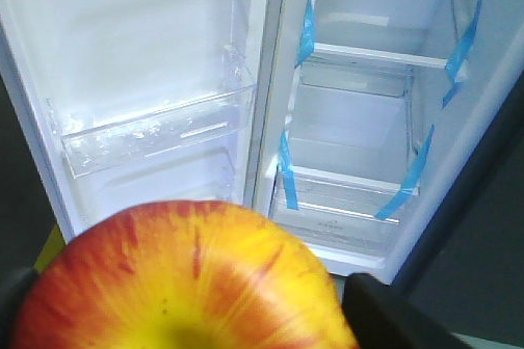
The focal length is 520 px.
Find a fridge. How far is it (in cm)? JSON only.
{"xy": [316, 87], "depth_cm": 132.8}
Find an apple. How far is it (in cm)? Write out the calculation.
Location: (185, 325)
Opposite edges: (16, 323), (345, 323)
Size in the image = 345 − 16 = 329 px
Actual size ≈ 6.1 cm
Distance = focal length × actual size / size in the image = 520 × 6.1 / 329 = 9.6 cm
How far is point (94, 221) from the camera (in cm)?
86.9
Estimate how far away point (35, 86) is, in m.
0.618
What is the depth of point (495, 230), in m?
0.923
